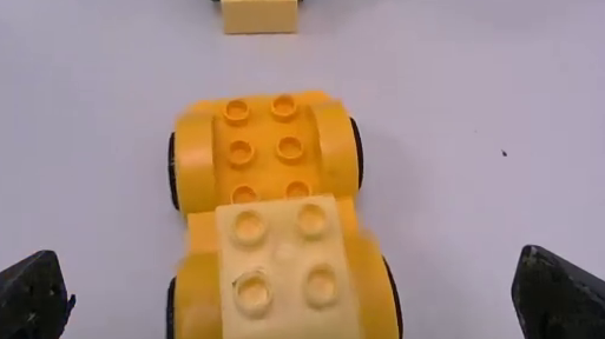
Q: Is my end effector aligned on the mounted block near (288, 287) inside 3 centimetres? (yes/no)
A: yes
